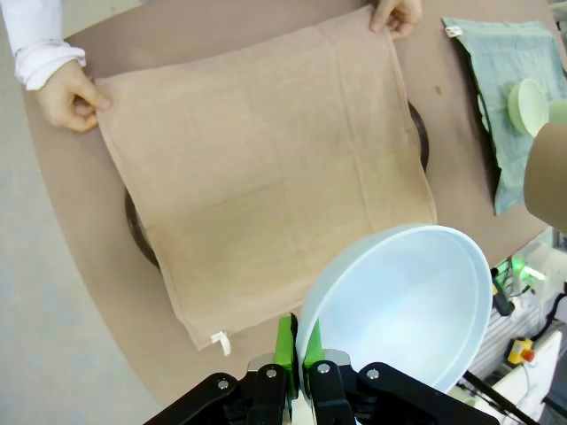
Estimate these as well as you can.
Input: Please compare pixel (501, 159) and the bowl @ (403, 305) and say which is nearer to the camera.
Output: The bowl @ (403, 305).
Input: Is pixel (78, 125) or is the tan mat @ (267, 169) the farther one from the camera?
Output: The tan mat @ (267, 169).
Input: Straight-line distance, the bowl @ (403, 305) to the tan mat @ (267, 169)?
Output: About 27.8 centimeters.
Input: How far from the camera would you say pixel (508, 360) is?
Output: About 88.6 centimeters.
